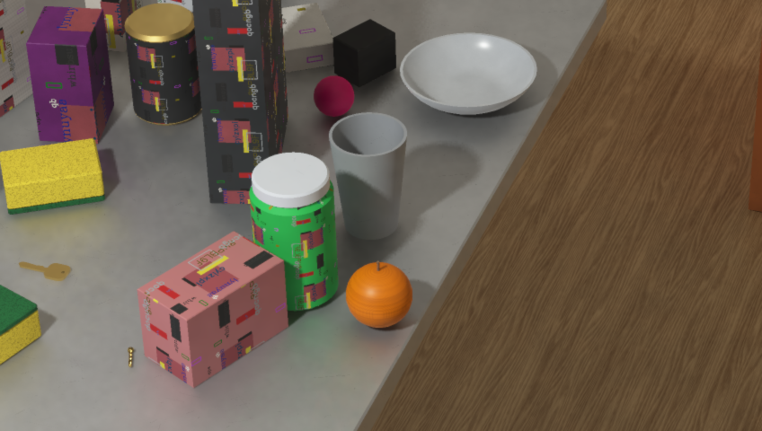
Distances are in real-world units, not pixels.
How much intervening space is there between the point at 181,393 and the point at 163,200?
0.301m

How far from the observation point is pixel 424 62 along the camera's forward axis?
2.527 meters

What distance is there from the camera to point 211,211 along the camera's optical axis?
2.349m

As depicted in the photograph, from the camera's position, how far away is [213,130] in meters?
2.307

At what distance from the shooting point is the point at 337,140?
2.282 metres

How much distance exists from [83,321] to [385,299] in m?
0.291

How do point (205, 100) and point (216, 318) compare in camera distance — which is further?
point (205, 100)

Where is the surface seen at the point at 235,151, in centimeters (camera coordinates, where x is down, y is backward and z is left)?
(-6.3, -231.9, 14.3)

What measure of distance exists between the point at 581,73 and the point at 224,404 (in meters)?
1.682

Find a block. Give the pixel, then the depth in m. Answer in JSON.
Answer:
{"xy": [364, 52], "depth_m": 2.502}

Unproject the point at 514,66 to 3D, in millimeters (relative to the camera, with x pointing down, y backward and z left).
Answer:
(-159, -2518, -142)

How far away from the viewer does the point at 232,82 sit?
2.271 m

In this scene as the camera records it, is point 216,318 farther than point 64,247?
No

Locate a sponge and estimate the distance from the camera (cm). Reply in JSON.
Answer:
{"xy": [52, 176], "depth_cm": 234.3}

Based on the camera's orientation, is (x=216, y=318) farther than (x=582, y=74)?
No

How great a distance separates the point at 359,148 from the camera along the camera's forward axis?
2.307 metres

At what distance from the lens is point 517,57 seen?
252.0 centimetres

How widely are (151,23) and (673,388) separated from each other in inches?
38.76

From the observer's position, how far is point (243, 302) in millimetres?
2132
